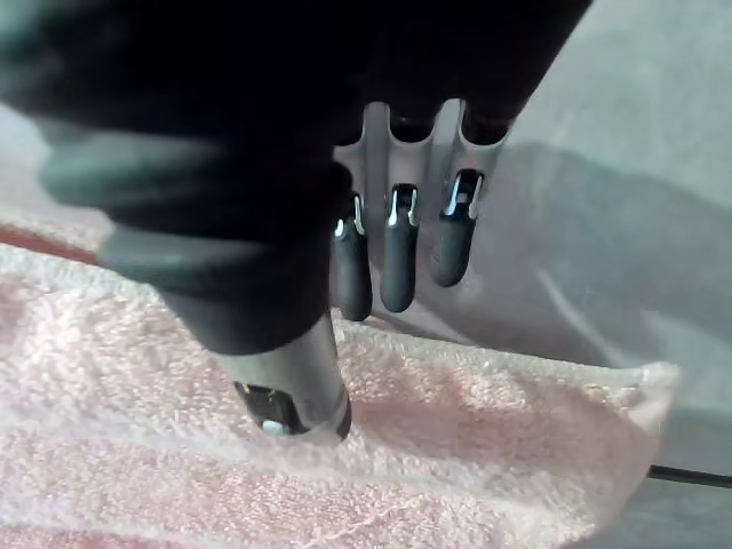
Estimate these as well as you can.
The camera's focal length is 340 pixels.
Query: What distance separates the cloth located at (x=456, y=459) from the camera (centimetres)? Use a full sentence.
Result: The cloth located at (x=456, y=459) is at a depth of 12.3 cm.
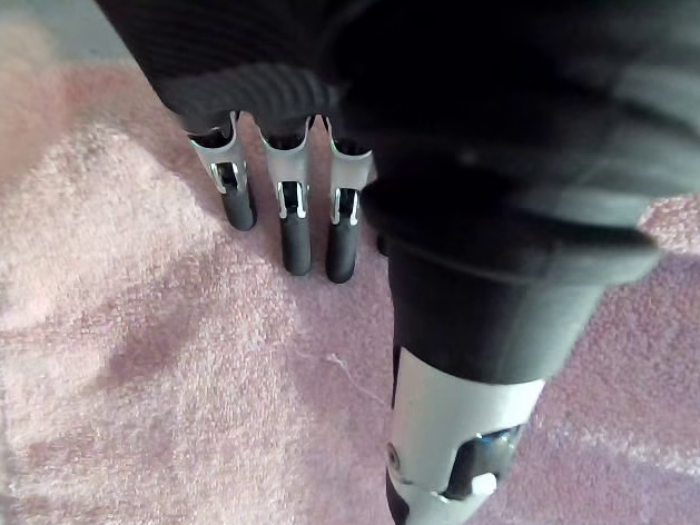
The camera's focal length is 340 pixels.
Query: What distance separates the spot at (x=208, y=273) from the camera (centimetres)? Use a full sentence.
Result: The spot at (x=208, y=273) is at a depth of 18.1 cm.
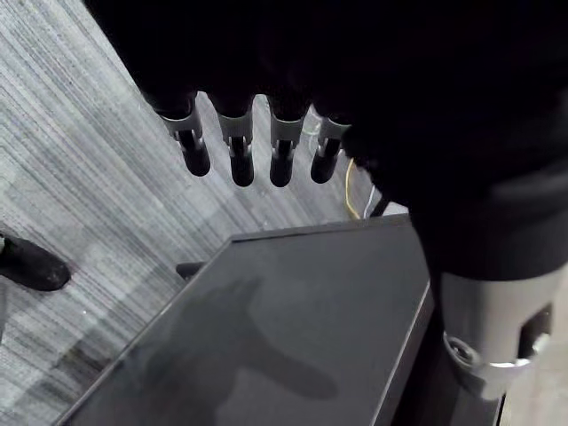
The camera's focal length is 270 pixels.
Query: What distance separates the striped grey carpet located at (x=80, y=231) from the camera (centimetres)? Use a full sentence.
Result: The striped grey carpet located at (x=80, y=231) is at a depth of 53.9 cm.
